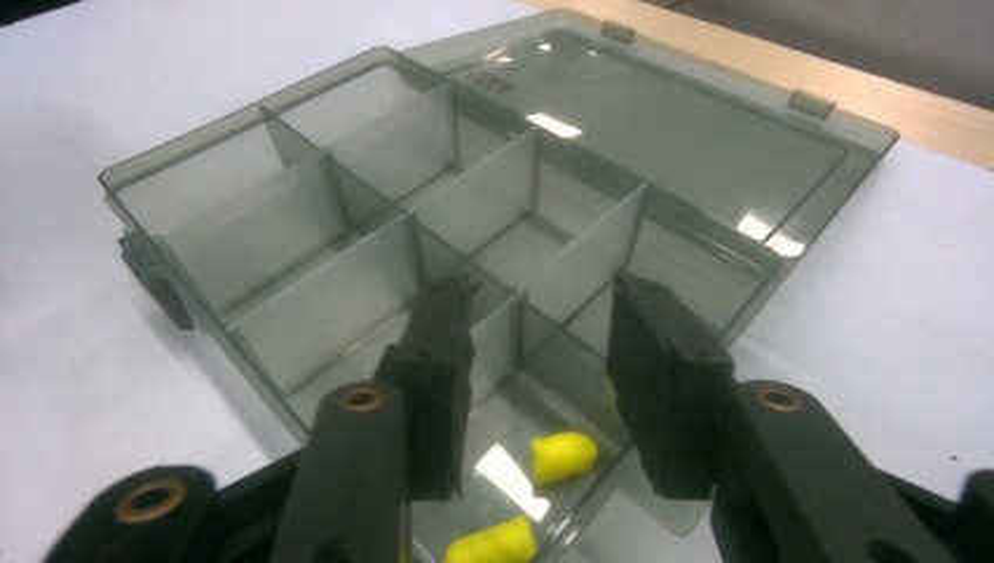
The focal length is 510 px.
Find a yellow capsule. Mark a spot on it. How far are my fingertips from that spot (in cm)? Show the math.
Where the fingertips would meet: pixel (536, 321), depth ≈ 11.2 cm
Yellow capsule: pixel (563, 451), depth ≈ 14.6 cm
Ahead = object depth - fingertip depth = 14.6 - 11.2 = 3.4 cm
Right of the fingertips ≈ 1.1 cm
Down from the fingertips ≈ 4.0 cm
Distance = sqrt(ahead^2 + right^2 + down^2) = sqrt(3.4^2 + 1.1^2 + 4.0^2) = 5.4 cm
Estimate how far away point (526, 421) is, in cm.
16.3
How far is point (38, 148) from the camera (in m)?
0.263
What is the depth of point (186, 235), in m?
0.164
